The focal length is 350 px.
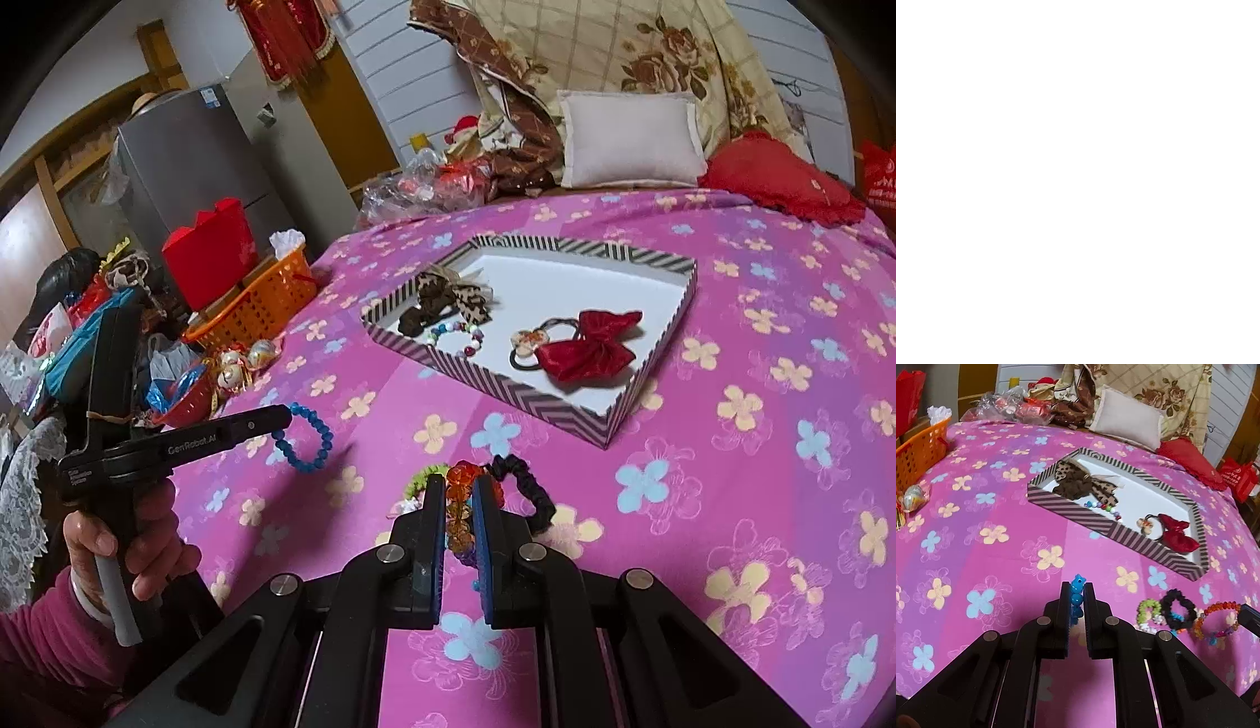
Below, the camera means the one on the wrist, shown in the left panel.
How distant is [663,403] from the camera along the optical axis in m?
0.219

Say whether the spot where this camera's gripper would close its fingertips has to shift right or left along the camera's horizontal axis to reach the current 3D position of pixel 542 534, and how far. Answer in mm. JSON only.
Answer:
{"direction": "right", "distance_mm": 54}

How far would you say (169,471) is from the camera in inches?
5.34

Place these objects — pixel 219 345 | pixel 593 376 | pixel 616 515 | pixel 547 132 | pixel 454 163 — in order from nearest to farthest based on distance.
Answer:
pixel 616 515
pixel 593 376
pixel 219 345
pixel 547 132
pixel 454 163

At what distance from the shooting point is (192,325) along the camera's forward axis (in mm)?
555

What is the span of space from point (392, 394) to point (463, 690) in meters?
0.270

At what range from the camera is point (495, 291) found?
0.409m

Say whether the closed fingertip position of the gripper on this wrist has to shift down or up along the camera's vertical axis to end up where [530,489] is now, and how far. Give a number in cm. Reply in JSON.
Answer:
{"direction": "down", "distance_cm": 2.2}

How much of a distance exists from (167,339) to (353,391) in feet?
4.088

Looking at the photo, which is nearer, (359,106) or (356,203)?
(359,106)

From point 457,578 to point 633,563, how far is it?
106mm

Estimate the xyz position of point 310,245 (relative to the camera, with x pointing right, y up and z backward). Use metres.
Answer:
(-0.792, 0.856, -1.696)

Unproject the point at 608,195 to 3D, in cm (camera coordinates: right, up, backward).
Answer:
(30.7, 39.5, -53.9)

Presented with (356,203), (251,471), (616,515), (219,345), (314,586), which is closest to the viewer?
(314,586)

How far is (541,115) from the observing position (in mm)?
733

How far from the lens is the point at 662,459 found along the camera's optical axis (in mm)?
193

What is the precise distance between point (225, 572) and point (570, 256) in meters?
0.521

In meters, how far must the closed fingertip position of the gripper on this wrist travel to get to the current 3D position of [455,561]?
0.096

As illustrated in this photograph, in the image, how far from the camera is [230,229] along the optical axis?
52.0 cm

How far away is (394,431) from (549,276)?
0.855ft

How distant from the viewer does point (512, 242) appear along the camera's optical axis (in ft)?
1.451

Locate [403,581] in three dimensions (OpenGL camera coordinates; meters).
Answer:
(-0.011, -0.044, -0.074)

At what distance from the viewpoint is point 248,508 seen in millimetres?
305

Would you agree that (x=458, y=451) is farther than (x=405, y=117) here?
No

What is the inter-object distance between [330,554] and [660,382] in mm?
289

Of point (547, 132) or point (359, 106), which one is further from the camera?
point (359, 106)

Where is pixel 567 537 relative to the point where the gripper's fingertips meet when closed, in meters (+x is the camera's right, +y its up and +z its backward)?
(0.068, -0.046, -0.056)
